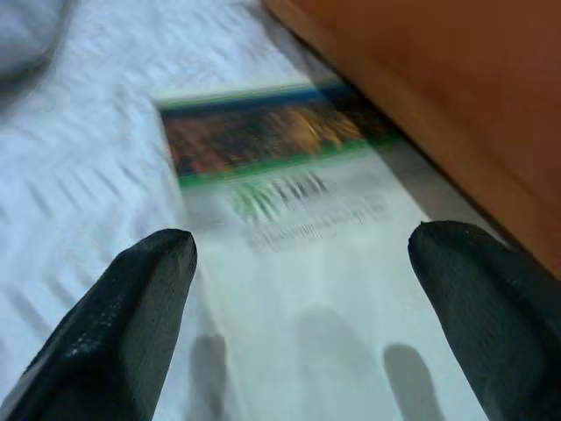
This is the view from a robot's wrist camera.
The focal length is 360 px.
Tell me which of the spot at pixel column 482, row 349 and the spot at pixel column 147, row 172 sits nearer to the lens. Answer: The spot at pixel column 482, row 349.
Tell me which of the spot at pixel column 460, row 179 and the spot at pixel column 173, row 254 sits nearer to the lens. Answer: The spot at pixel column 173, row 254.
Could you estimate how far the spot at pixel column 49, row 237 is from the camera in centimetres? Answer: Roughly 19.8 centimetres.
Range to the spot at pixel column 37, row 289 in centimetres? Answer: Roughly 17.7 centimetres.
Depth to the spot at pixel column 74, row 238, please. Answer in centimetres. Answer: Roughly 19.8 centimetres.
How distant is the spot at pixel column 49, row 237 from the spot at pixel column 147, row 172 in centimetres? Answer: Roughly 6.8 centimetres.
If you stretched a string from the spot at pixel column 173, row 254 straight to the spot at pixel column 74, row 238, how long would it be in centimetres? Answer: Roughly 14.4 centimetres.
